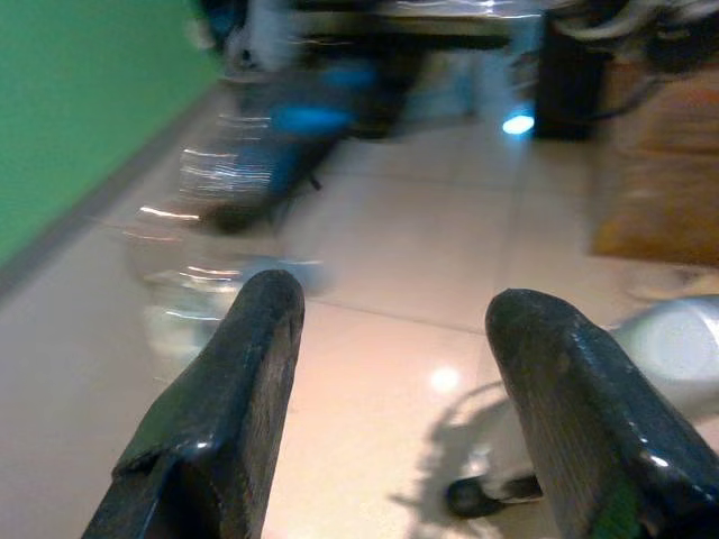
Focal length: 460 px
Estimate the distance that separates pixel (217, 386) and pixel (229, 363). In inches, please. Just the number. Answer: 0.2
From the camera, how far is pixel (296, 330) (inches)? Just the number. Answer: 3.6
Could you check which is nearer to the camera, pixel (695, 407) or pixel (229, 363)? Answer: pixel (229, 363)
the depth at pixel (257, 317) (inches)? Just the number. Answer: 3.0
